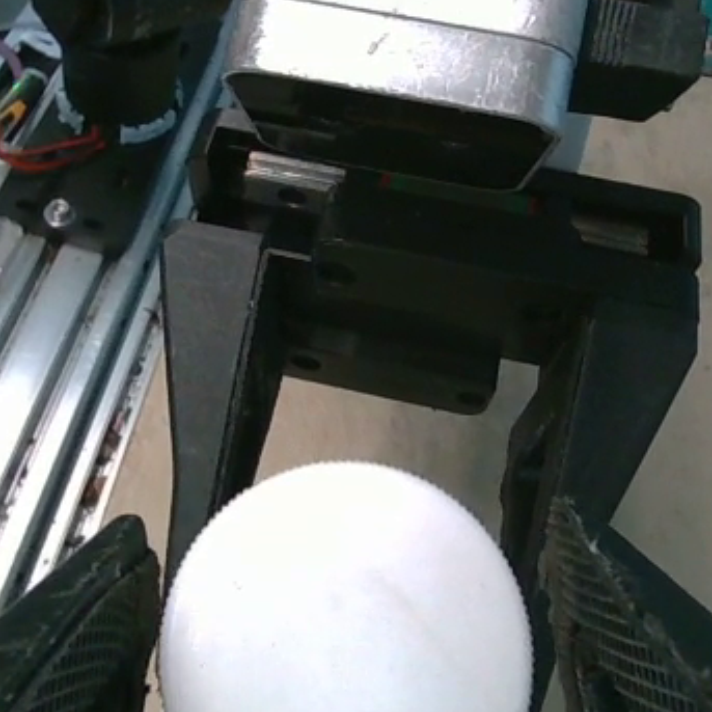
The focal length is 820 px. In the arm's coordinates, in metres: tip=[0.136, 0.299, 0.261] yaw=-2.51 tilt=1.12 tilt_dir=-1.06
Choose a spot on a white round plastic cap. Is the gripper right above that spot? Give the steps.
White round plastic cap: at (347, 625)
Where the gripper would land: (353, 554)
Error right in the image: about -0.003 m
Error up in the image: about -0.010 m
Image right, in the arm's axes = (cos(yaw), sin(yaw)) = (cos(-2.51), sin(-2.51)) = (-0.807, -0.590)
Image up, in the arm's axes = (-sin(yaw), cos(yaw)) = (0.590, -0.807)
Move = error right * image right + error up * image up = -0.003 * (-0.807, -0.590) + (-0.010) * (0.590, -0.807) = (-0.003, 0.010) m
Goal = tip + move = (0.136, 0.299) + (-0.003, 0.010) = (0.133, 0.309) m
Length of the move = sqrt((-0.003)^2 + 0.010^2) = 0.010 m
Lined up (within 0.02 m)? 0.010 < 0.02, so yes
